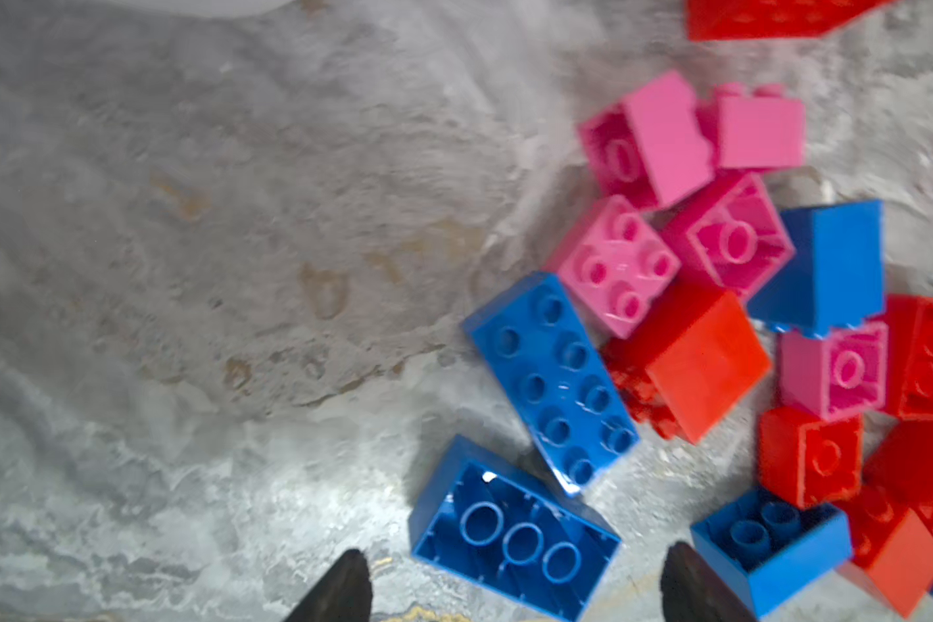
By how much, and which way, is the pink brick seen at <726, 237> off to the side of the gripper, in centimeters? Looks like 7.8 cm to the right.
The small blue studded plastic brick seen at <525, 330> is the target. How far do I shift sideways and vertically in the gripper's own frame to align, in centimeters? To center the small blue studded plastic brick seen at <525, 330> on the tool axis, the gripper moves 0.5 cm to the right and 2.5 cm up.
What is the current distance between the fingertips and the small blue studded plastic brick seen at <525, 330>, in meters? The small blue studded plastic brick seen at <525, 330> is 0.063 m away.
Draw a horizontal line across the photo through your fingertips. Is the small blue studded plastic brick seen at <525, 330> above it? Yes.
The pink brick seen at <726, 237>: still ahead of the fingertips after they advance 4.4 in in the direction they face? No.
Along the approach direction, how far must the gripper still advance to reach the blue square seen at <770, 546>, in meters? Still 0.057 m.
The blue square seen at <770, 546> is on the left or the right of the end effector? Right.
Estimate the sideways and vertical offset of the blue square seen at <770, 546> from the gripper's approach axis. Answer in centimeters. To line the gripper up with the blue square seen at <770, 546> in its own frame, it should move 10.5 cm to the right and 6.7 cm down.
